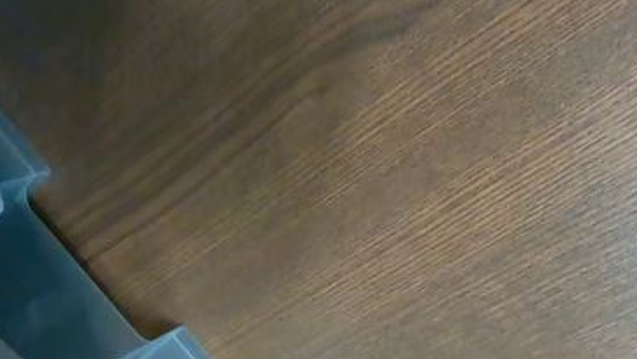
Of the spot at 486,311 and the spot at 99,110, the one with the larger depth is the spot at 99,110.
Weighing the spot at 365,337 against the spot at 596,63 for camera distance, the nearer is the spot at 596,63.
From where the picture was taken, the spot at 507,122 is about 22.8 cm away.
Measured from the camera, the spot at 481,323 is 24.7 cm away.
